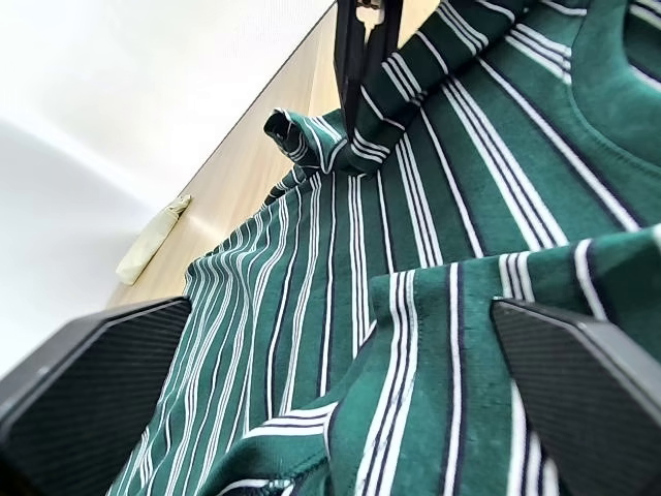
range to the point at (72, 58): 63 centimeters.
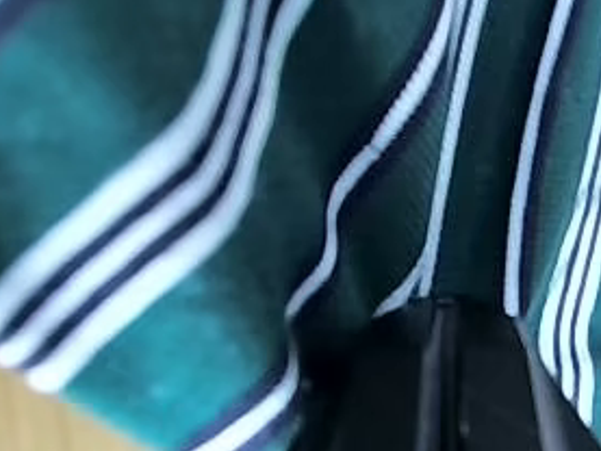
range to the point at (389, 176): 9 centimeters.
